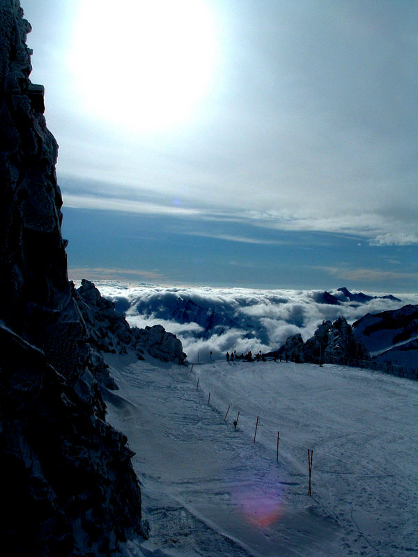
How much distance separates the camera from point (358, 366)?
51.4m

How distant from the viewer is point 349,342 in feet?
226

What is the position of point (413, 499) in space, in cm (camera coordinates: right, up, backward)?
(812, -879, -1476)

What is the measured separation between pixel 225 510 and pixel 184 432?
10277 millimetres

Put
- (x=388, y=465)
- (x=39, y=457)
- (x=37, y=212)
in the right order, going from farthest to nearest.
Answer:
(x=388, y=465) > (x=37, y=212) > (x=39, y=457)

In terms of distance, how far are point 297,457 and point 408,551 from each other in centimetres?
804

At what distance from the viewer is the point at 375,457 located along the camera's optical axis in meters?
19.5

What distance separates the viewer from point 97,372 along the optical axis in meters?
29.6

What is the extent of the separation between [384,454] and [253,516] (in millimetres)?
11233

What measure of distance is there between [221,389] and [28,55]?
1328 inches

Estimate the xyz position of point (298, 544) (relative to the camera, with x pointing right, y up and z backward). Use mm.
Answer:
(2675, -7942, -11102)

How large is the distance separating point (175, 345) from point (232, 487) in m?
45.5

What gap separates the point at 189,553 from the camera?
9.57m

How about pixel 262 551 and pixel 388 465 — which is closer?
pixel 262 551

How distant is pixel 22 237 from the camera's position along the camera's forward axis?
8.89 metres

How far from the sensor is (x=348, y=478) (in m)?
16.6

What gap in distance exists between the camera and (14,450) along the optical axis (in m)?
6.66

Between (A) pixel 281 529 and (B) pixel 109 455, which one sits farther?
(A) pixel 281 529

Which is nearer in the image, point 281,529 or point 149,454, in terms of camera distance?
point 281,529

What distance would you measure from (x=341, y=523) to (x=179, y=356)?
47144 millimetres

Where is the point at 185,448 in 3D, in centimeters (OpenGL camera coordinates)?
(-123, -898, -1958)

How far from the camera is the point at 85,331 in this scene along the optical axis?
1057cm

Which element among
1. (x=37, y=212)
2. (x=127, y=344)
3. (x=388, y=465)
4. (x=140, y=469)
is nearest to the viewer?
(x=37, y=212)
